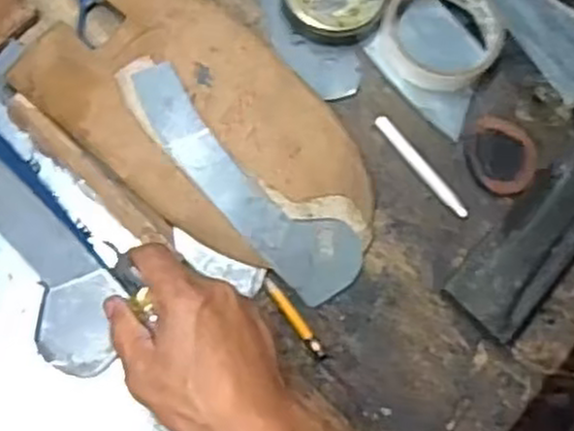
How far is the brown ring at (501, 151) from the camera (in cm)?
54.6
